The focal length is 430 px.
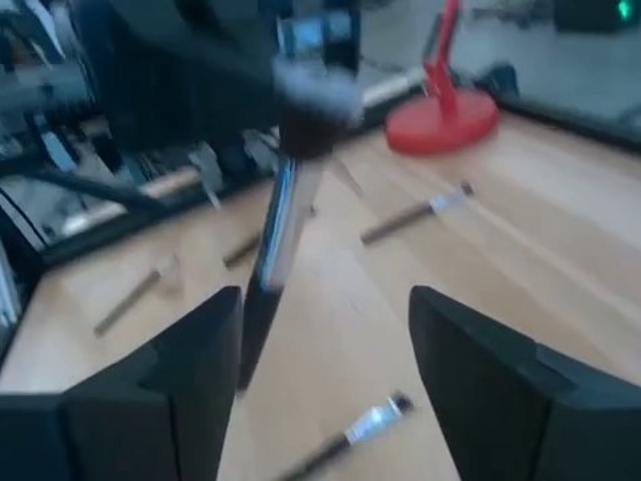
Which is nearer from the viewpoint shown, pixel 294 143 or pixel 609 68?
pixel 294 143

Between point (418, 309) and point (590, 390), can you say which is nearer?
point (590, 390)

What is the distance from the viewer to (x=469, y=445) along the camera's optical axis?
7.3cm

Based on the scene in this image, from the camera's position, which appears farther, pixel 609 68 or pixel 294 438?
pixel 609 68

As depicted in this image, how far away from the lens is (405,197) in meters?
0.572

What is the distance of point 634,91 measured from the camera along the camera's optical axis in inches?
101.90

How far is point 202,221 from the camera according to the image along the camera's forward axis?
26.92 inches

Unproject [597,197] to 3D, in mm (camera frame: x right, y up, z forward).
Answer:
(276, 44, 464)

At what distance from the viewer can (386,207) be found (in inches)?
22.15

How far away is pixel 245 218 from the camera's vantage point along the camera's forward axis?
25.63 inches

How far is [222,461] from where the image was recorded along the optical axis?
1.049 feet

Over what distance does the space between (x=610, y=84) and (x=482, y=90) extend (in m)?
2.546

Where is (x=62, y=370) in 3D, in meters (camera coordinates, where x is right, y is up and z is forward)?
(-0.293, -0.148, 0.464)

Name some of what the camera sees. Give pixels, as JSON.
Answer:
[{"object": "brush", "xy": [277, 254]}]

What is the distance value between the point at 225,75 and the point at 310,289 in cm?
34.3

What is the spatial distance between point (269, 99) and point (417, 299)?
0.076 meters

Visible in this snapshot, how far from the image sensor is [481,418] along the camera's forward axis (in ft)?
0.226

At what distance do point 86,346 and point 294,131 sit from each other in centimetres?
47.8
